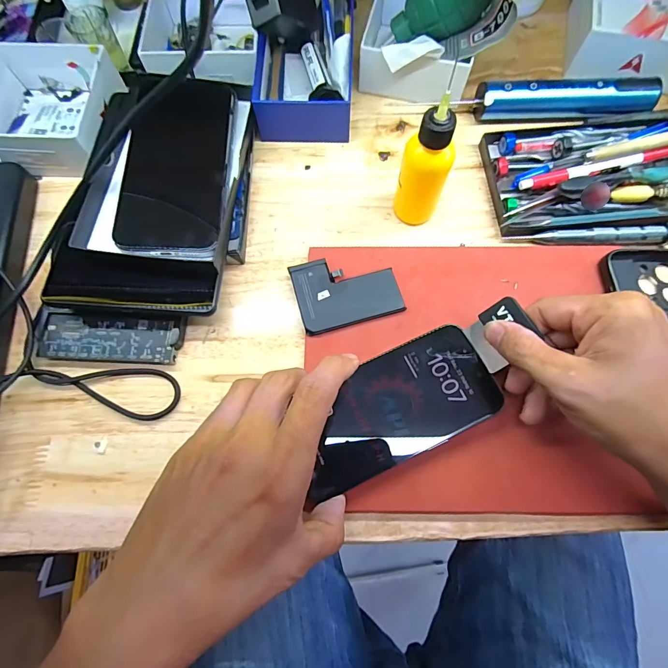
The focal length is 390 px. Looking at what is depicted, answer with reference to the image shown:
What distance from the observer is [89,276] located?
0.920 ft

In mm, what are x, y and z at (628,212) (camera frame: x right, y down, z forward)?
(240, -99, 316)

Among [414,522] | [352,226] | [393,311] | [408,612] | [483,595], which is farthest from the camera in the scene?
[408,612]

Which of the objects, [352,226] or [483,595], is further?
[483,595]

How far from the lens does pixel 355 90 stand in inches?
14.57

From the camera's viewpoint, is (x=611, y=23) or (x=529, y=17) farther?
(x=529, y=17)

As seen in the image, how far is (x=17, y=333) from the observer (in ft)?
0.979

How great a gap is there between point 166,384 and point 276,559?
0.516ft

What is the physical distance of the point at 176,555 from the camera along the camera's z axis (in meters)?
0.161

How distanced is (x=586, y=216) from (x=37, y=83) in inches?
20.04

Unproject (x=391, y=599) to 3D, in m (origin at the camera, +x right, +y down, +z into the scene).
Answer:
(0.128, 0.587, 0.859)

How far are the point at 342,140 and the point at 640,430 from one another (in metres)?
0.312

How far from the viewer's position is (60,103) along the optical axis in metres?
0.366

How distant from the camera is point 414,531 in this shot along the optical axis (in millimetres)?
252

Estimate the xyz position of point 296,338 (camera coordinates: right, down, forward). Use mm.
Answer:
(-29, 3, 296)

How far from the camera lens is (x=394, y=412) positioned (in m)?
0.255

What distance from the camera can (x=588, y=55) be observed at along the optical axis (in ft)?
1.162

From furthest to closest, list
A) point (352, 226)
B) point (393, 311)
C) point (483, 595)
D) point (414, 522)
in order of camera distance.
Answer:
point (483, 595) > point (352, 226) > point (393, 311) > point (414, 522)

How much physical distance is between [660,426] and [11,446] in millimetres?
395

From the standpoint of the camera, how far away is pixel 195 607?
0.514 ft

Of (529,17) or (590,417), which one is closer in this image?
(590,417)

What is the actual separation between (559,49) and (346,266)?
1.060 ft

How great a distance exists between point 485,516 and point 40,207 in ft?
1.418
